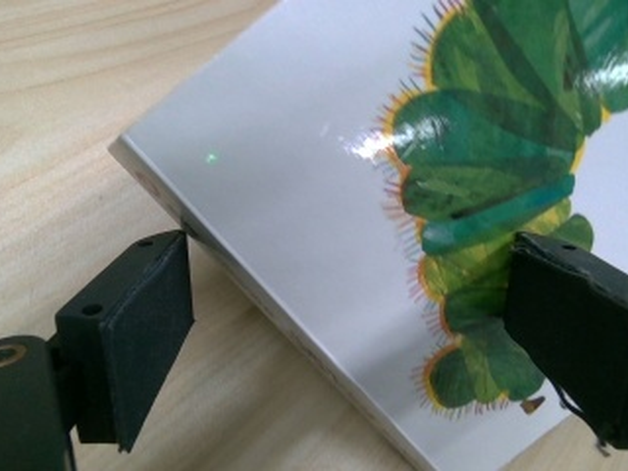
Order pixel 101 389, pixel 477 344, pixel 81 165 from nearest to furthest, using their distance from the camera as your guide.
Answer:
pixel 101 389 < pixel 477 344 < pixel 81 165

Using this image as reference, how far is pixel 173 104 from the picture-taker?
0.08 m

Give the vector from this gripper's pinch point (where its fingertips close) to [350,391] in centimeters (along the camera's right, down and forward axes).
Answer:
(0.1, 3.5, 0.2)

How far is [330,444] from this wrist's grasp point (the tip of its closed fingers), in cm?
5.9

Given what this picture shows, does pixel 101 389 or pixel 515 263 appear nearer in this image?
pixel 101 389

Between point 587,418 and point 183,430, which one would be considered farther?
point 183,430

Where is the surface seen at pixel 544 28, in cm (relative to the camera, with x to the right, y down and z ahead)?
(5.2, -4.7, 9.6)

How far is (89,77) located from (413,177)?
0.12 metres

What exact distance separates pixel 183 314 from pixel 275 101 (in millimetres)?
50

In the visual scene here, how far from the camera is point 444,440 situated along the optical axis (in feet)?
0.37

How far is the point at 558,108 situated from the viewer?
0.10 m

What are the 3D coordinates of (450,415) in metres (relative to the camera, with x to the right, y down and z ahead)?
(0.036, 0.047, 0.112)

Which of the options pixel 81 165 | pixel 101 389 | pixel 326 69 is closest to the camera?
pixel 101 389

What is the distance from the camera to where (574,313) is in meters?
0.07

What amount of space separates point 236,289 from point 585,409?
0.10 m

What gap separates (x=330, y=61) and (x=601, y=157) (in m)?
0.07

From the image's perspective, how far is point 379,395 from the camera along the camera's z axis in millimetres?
106

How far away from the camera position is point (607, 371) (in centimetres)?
6.7

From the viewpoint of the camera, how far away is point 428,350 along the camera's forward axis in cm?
10.6

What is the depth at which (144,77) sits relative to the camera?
0.16m

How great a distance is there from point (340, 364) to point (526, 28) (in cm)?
8.8

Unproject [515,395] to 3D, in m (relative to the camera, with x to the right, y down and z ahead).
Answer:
(0.055, 0.044, 0.116)

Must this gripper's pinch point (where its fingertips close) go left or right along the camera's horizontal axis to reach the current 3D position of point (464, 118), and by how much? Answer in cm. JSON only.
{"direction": "right", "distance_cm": 2.5}

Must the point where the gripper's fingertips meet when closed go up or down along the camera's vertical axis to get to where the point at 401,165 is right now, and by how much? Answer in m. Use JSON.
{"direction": "up", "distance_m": 0.023}

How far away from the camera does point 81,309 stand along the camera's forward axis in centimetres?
6.3

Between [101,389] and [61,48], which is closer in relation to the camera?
[101,389]
